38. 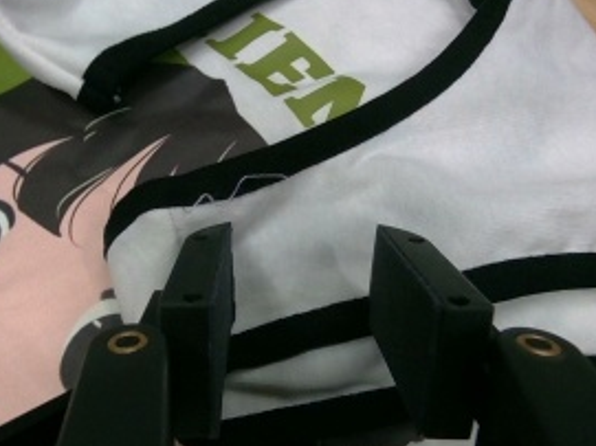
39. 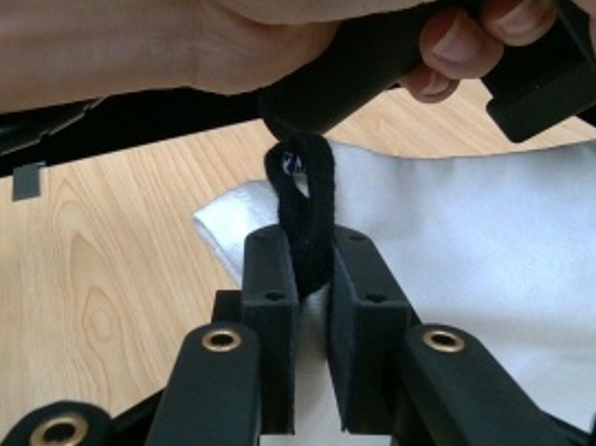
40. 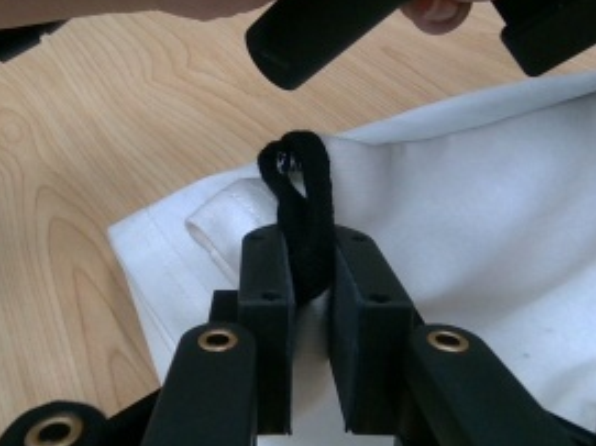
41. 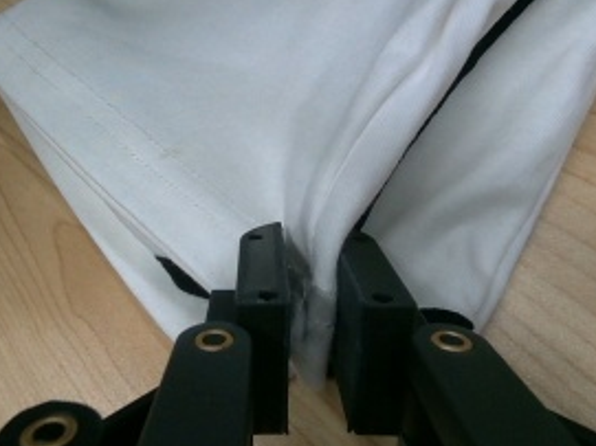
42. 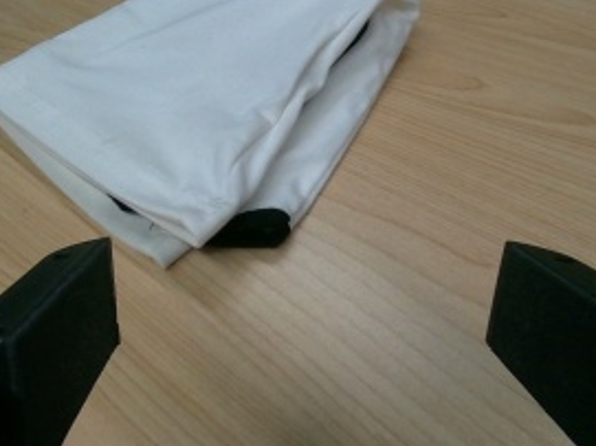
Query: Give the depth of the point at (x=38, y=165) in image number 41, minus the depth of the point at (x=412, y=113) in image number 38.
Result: 0.025 m
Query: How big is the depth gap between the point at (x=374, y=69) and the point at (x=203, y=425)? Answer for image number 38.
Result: 0.087 m
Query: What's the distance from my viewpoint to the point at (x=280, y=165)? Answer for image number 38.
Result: 0.118 m
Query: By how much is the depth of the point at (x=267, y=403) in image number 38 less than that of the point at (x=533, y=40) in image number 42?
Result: 0.163 m
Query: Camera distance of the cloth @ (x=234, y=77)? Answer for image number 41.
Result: 0.162 m
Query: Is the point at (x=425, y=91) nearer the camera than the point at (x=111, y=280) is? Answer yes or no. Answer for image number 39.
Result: Yes
